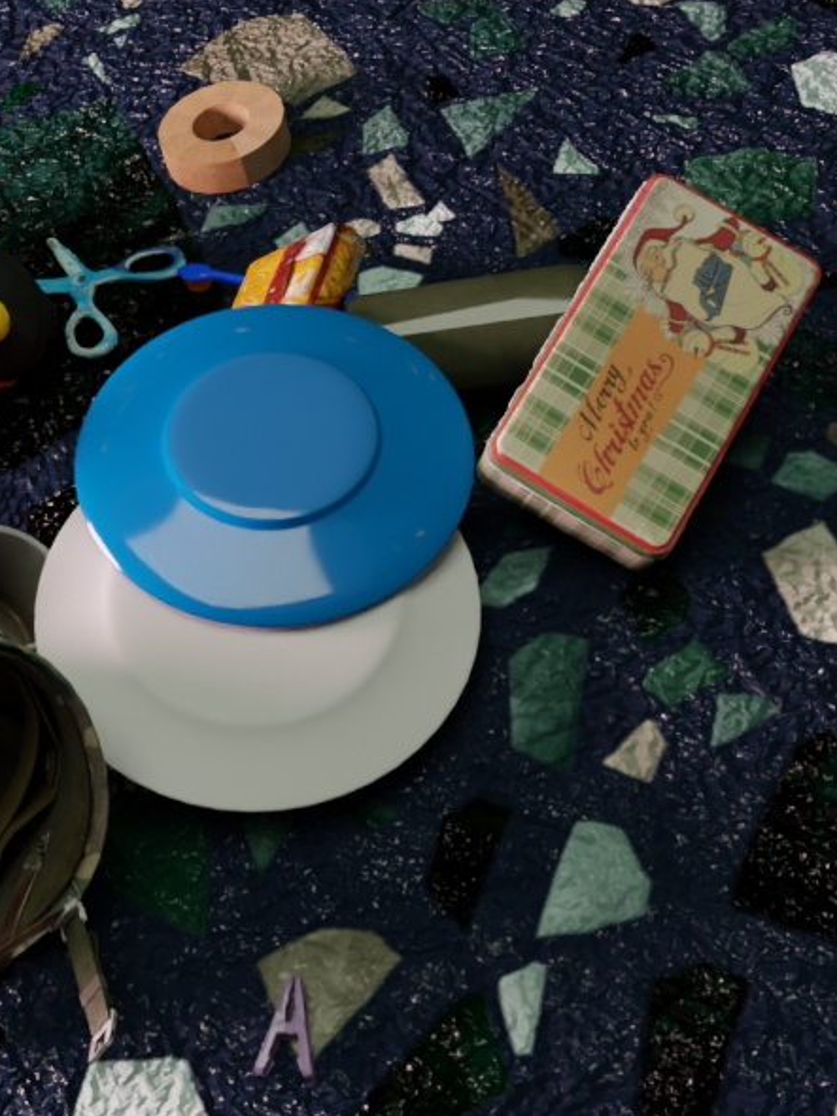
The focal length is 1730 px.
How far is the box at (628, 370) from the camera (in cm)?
96.3
